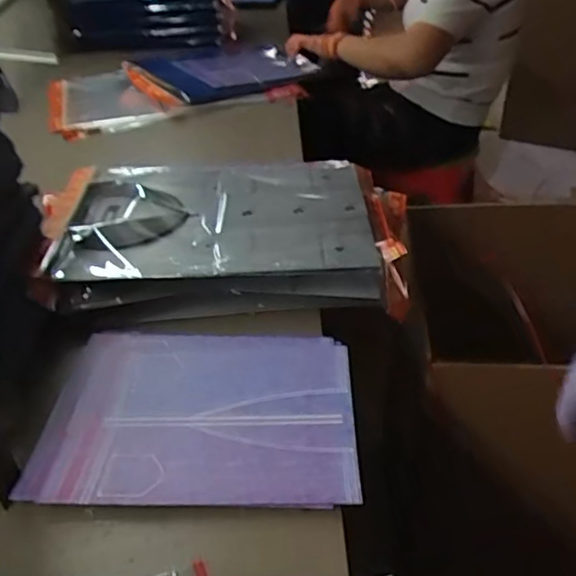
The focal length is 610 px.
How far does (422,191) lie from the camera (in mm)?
1810

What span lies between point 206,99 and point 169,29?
0.669m

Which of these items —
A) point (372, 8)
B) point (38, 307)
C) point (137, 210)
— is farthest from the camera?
point (372, 8)

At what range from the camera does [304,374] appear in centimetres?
66.3

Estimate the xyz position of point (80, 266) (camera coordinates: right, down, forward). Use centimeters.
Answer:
(-25.7, -2.7, 75.8)

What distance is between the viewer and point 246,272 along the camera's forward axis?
0.732m

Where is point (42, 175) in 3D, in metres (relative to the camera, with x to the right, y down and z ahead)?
(-0.533, -0.246, 1.334)

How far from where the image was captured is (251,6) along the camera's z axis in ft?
7.512

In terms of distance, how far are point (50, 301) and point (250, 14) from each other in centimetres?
184.5

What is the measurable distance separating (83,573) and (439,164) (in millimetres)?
1518

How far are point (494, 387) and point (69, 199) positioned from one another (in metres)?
0.691

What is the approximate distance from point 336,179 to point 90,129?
0.666m

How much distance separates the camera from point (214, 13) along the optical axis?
190.4 cm

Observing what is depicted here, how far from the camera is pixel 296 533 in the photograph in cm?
51.4

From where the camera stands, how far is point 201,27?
1892 mm

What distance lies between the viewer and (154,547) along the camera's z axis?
1.698ft

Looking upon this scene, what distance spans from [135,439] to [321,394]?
0.194 m

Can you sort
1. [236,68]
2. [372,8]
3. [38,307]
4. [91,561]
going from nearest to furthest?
[91,561], [38,307], [236,68], [372,8]

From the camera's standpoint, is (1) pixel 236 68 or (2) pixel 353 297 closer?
(2) pixel 353 297

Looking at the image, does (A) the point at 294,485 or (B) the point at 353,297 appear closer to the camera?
(A) the point at 294,485

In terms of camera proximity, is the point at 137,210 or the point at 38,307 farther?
the point at 137,210

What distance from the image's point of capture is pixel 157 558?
50.9 cm

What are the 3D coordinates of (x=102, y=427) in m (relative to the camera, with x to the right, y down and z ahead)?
(-0.190, 0.143, 0.628)
